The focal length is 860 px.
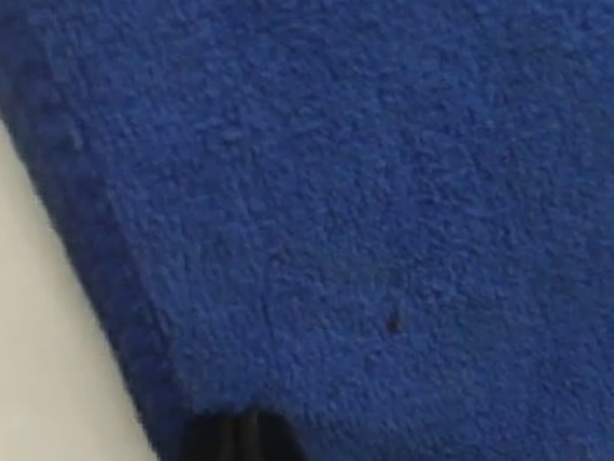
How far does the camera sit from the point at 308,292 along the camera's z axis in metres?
0.120

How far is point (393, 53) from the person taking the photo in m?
0.118

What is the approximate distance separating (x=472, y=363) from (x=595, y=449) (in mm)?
27

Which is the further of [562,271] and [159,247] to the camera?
[562,271]

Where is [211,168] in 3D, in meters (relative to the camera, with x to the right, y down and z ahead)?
(-0.012, -0.008, 0.112)

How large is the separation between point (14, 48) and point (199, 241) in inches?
1.31

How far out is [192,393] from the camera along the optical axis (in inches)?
4.55

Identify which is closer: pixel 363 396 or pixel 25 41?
pixel 25 41

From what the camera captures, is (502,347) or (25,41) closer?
(25,41)

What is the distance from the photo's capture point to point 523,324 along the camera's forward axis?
0.133 meters

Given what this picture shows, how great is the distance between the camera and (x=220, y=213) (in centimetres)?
11.4

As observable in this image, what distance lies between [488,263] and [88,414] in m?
0.062

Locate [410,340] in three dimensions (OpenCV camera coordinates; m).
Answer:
(0.015, 0.016, 0.127)

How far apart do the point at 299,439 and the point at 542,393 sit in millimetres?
39

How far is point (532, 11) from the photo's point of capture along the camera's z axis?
123 millimetres

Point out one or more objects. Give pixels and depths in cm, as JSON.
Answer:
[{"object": "towel", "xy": [423, 166], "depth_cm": 12.2}]

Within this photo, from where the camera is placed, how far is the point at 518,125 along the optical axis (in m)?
0.126

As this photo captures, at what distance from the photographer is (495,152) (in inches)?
4.94
